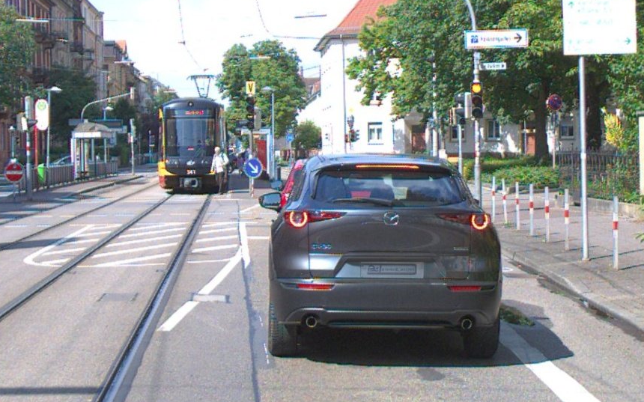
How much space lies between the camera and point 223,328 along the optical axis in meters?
10.8

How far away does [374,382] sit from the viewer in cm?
841

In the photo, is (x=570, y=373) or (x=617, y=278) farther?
(x=617, y=278)

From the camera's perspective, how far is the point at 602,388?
8.28 meters

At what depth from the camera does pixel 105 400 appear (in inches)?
300

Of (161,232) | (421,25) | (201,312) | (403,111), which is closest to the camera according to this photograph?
(201,312)

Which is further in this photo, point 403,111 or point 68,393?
point 403,111

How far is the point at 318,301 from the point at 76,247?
12155 millimetres

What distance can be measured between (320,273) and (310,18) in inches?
2170

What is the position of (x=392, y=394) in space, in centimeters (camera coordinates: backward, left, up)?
(-804, -47, -122)

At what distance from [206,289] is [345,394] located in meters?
6.22

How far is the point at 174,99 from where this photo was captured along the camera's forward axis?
47.5m

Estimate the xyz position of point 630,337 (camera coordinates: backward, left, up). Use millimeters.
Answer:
(-10838, -2756, -1166)

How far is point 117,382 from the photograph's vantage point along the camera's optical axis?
27.3ft

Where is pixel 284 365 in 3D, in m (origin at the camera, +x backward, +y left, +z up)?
(-8.91, 0.27, -1.15)

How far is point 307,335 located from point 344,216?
1.08m

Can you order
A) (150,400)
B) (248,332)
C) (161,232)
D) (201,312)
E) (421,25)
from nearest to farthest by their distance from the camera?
(150,400), (248,332), (201,312), (161,232), (421,25)

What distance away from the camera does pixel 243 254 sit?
61.4ft

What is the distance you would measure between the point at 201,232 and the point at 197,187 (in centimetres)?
2174

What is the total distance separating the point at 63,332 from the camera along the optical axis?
1046 cm

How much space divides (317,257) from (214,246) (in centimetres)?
1132

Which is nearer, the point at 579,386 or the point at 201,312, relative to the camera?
the point at 579,386

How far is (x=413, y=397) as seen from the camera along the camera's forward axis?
309 inches
